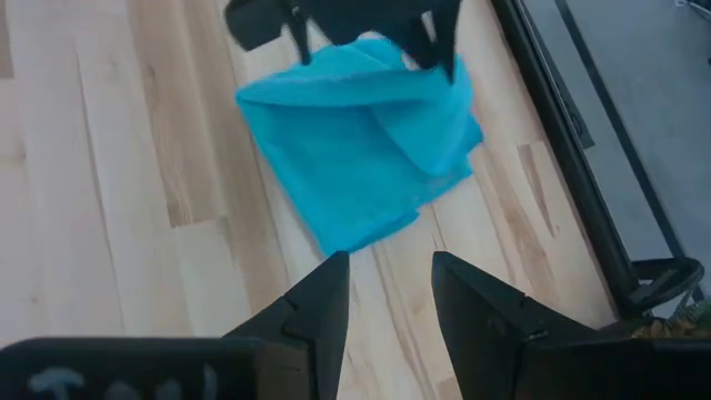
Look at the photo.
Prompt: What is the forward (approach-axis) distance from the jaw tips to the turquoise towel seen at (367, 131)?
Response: About 25.7 cm

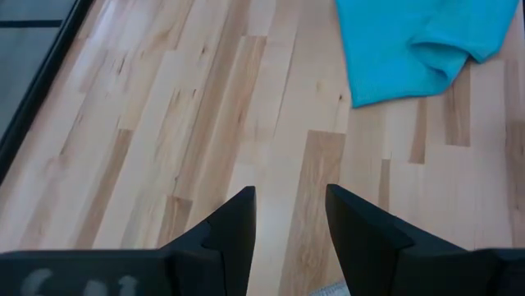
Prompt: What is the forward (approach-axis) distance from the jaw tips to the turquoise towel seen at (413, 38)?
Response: About 26.6 cm

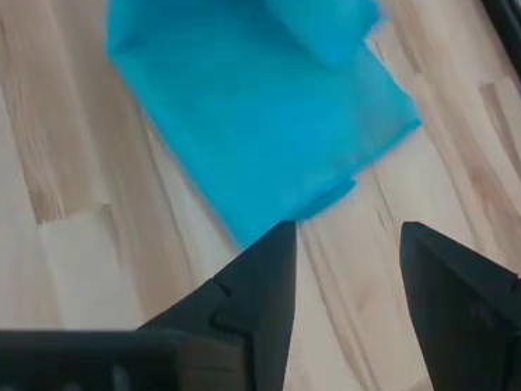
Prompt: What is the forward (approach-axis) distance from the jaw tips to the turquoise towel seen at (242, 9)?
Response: About 27.4 cm

